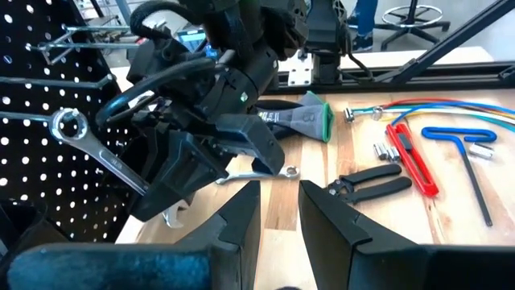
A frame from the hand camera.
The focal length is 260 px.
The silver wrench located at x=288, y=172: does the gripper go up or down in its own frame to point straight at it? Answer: down
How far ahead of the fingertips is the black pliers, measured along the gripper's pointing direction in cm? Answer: 22.9
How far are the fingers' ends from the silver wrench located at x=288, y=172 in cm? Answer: 31.6
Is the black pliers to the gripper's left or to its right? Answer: right
